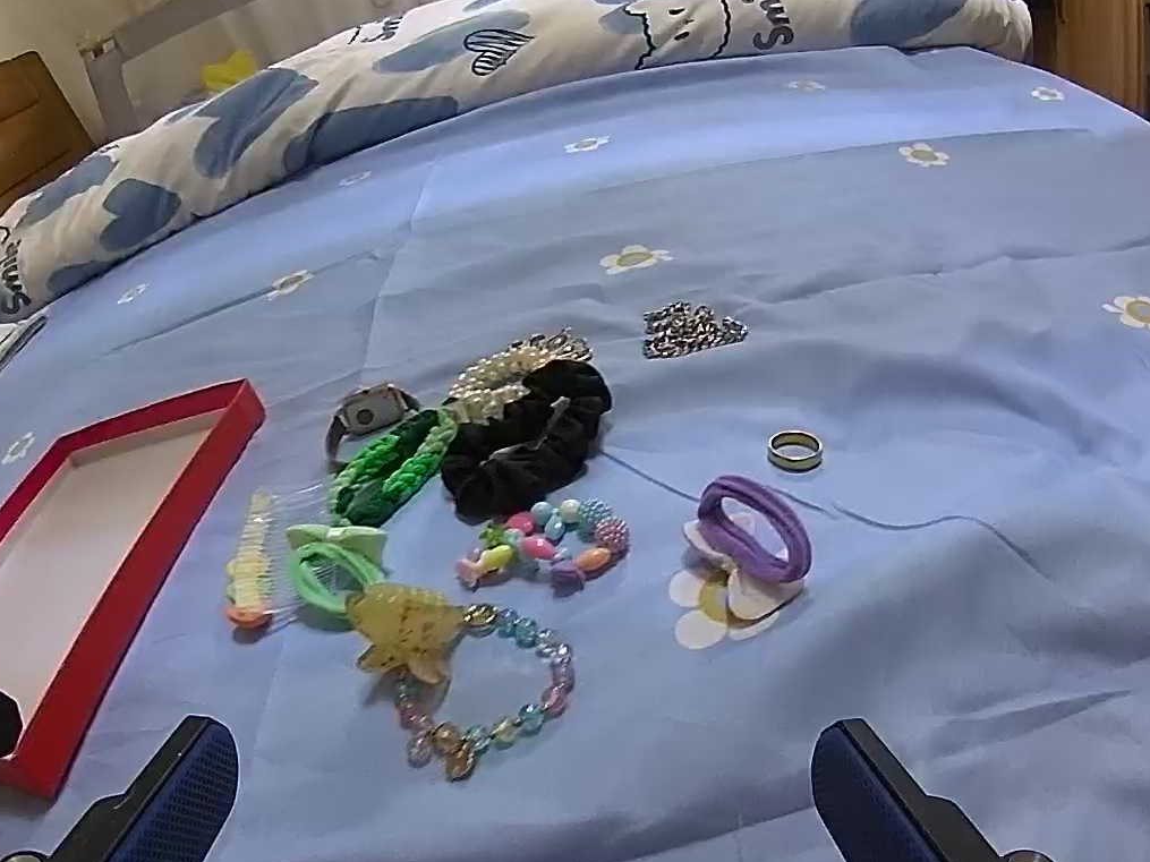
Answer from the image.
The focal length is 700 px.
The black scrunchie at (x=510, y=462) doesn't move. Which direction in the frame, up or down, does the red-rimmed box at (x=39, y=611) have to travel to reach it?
up
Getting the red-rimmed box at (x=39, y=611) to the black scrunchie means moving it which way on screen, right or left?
right
